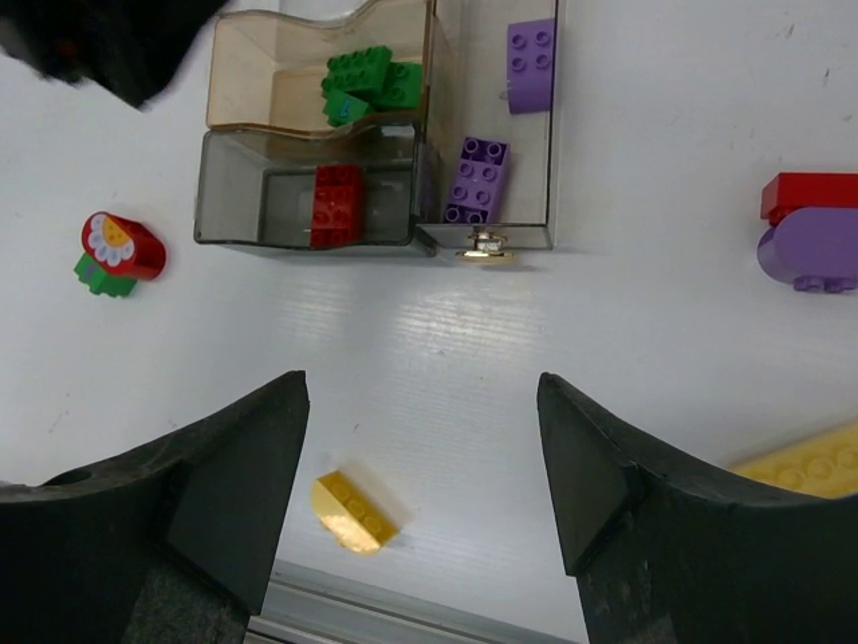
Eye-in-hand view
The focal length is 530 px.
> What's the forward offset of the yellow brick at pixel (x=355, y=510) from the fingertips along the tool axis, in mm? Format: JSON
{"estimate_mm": 48}
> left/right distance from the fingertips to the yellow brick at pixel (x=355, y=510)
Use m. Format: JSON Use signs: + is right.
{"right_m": -0.052}
